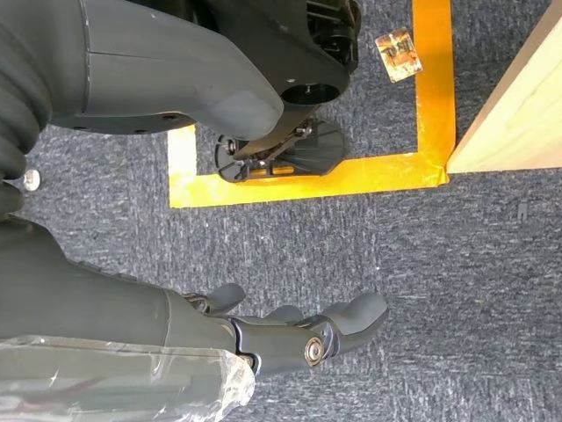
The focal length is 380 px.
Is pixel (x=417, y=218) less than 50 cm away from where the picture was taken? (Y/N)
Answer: N
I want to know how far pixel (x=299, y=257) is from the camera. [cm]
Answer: Its depth is about 72.6 cm.
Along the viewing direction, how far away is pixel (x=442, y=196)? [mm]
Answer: Close to 664 mm.
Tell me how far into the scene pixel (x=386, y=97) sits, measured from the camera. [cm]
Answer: I'd estimate 70.8 cm.
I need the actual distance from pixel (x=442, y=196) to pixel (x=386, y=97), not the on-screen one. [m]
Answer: Roughly 0.211 m in a straight line.
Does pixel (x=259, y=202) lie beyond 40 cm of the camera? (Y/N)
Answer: Y
